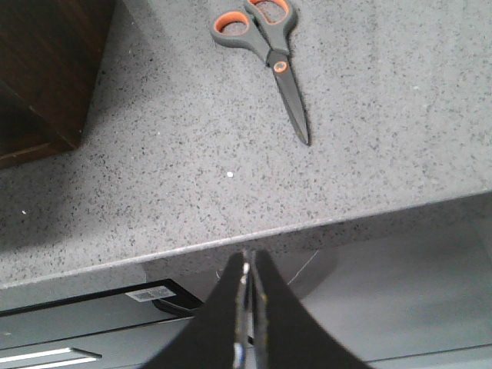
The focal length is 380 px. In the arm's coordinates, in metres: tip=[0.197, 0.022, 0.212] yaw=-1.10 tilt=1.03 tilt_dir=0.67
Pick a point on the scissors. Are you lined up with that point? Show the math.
Scissors: at (272, 50)
Going straight down, the gripper lands at: (314, 347)
Error right in the picture ≈ -0.003 m
Error up in the picture ≈ 0.236 m
Picture right, in the arm's axes = (cos(yaw), sin(yaw)) = (cos(-1.10), sin(-1.10)) = (0.454, -0.891)
Picture up, in the arm's axes = (-sin(yaw), cos(yaw)) = (0.891, 0.454)
Move = error right * picture right + error up * picture up = -0.003 * (0.454, -0.891) + 0.236 * (0.891, 0.454) = (0.209, 0.110) m
Target = tip + move = (0.197, 0.022) + (0.209, 0.110) = (0.406, 0.132) m
Distance to move = sqrt(0.209^2 + 0.110^2) = 0.236 m
Lined up (within 0.02 m)? 0.236 >= 0.02, so no
